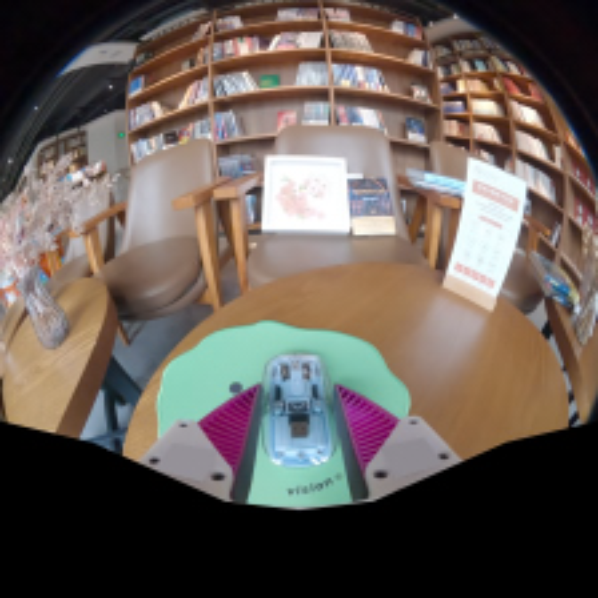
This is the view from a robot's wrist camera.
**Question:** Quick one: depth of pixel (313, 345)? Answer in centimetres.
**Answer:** 26.0 centimetres

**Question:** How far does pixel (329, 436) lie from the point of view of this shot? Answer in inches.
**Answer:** 6.3 inches

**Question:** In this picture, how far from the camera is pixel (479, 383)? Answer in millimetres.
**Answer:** 193 millimetres

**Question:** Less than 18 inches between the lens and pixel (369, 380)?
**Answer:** yes

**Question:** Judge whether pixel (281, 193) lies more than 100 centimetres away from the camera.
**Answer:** no

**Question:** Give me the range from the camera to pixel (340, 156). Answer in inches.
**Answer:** 30.3 inches

